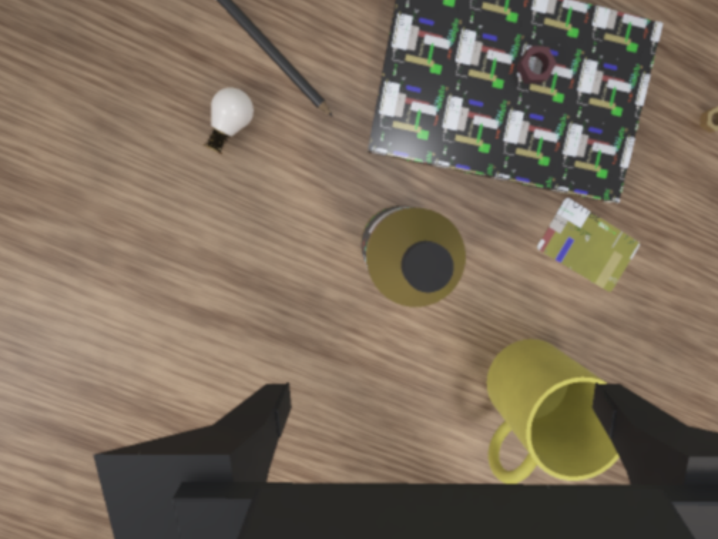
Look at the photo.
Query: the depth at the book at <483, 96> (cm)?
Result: 41.7cm
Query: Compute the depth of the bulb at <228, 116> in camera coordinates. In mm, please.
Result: 405mm
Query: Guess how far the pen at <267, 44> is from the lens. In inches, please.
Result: 16.5in
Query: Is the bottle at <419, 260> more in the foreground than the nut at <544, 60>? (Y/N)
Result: Y
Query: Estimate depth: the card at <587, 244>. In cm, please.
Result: 45.8cm
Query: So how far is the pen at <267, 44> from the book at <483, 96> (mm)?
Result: 182mm
